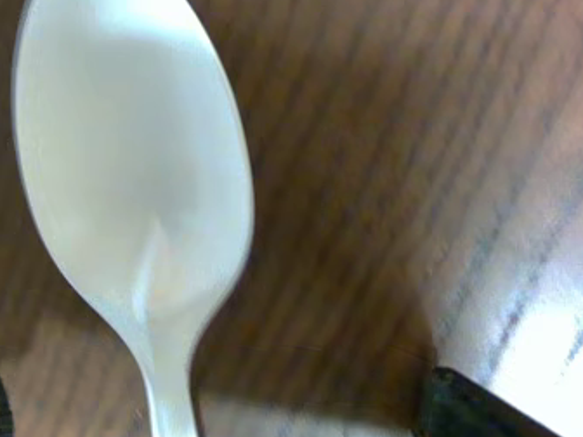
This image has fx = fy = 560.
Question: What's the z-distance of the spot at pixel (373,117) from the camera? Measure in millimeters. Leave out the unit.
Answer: 92

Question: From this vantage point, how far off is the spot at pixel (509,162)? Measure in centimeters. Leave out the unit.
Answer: 9.2

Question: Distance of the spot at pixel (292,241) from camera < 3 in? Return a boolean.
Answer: False

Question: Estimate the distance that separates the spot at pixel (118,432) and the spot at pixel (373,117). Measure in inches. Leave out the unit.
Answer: 3.0

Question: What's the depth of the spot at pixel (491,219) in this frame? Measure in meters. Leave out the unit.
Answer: 0.094

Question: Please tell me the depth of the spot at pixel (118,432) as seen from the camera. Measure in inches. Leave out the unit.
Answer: 4.2

